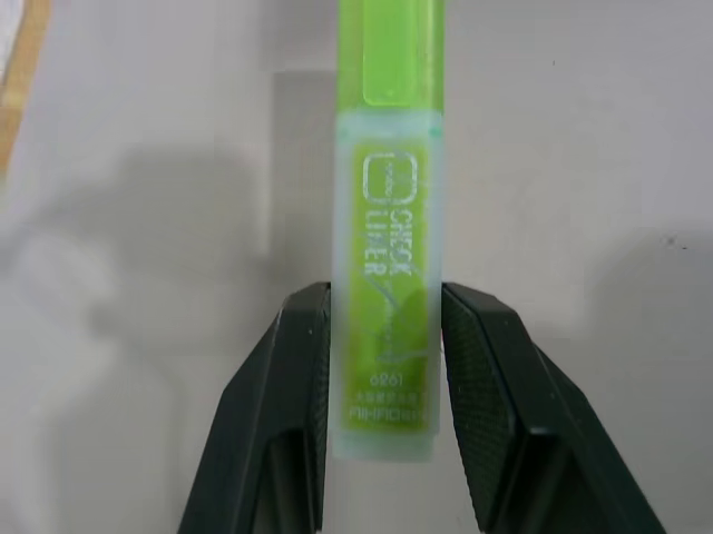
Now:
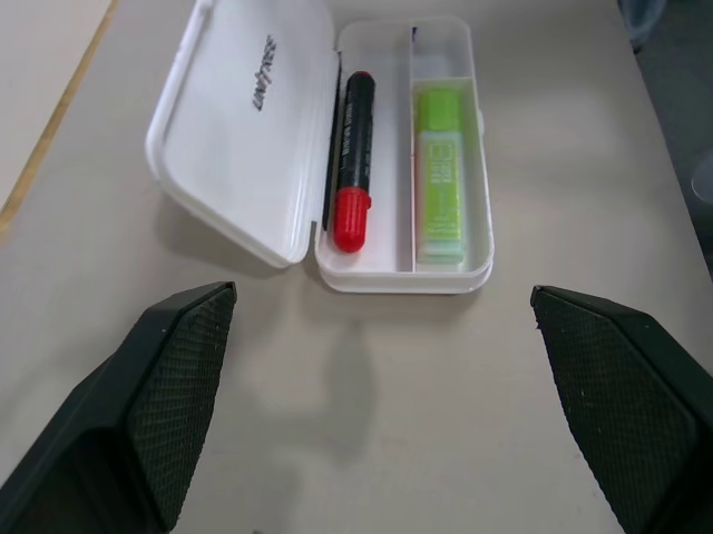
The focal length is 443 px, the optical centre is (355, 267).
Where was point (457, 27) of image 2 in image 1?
out of view
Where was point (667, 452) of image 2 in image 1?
on the gripper
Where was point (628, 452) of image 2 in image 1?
on the gripper
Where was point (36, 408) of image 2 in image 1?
[189, 82]
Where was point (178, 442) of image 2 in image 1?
on the gripper
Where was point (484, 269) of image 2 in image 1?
out of view
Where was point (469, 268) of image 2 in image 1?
out of view
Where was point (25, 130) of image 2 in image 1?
out of view
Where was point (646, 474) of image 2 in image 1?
on the gripper
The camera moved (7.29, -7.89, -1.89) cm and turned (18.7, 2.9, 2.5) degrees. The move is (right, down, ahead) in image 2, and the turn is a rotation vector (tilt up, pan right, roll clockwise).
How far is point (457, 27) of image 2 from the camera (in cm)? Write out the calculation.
Same point in image 1: out of view, so can't triangulate
Depth by eye ≈ 29.3 cm
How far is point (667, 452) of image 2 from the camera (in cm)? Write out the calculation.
Same point in image 1: it moves with the camera, so can't triangulate
Depth by eye ≈ 6.0 cm
